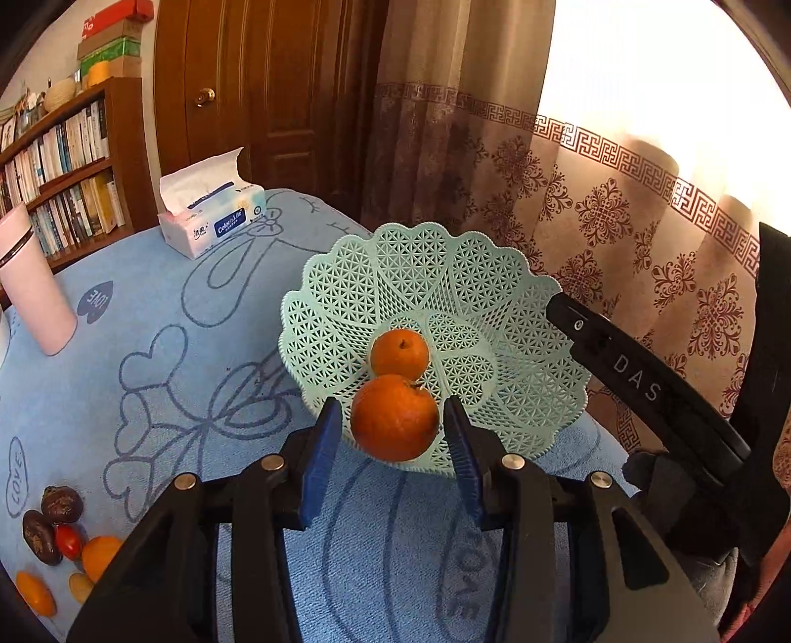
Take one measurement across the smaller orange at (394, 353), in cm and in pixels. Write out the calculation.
True size ≈ 4.0 cm
Endpoints: (371, 350), (429, 358)
Size in the image = √((429 − 371)² + (358 − 350)²) = 59 px
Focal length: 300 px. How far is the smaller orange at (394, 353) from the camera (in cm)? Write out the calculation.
Depth = focal length × true size / size in the image = 300 × 4.0 / 59 = 20.3 cm
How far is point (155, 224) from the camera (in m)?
0.830
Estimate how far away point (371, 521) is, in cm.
14.6
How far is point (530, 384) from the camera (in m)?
0.208
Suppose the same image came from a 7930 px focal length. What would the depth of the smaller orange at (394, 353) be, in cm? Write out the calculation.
Depth = focal length × true size / size in the image = 7930 × 4.0 / 59 = 537.6 cm
